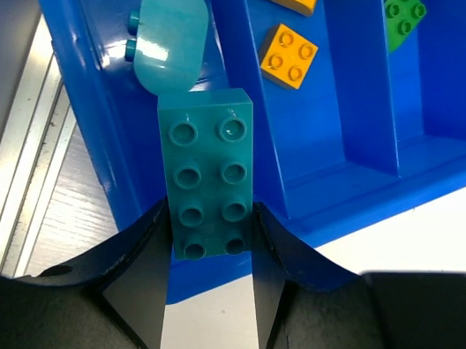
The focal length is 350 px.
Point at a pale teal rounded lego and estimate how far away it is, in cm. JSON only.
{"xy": [171, 34], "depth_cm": 19.1}
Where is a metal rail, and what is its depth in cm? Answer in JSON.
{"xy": [21, 173], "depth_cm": 22.5}
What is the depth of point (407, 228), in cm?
32.4
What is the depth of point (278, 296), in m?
0.067
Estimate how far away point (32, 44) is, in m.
0.211
